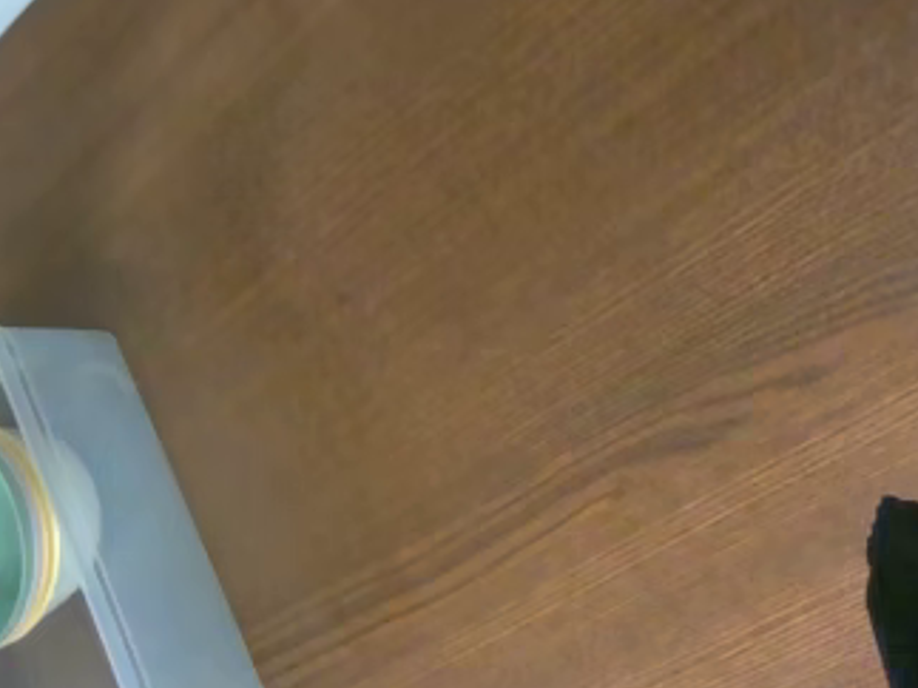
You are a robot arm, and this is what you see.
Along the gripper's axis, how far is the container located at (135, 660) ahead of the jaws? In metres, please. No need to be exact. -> 0.22
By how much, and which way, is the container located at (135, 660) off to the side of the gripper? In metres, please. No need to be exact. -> 0.11 left
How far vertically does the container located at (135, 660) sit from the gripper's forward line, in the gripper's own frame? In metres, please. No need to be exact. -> 0.28 down
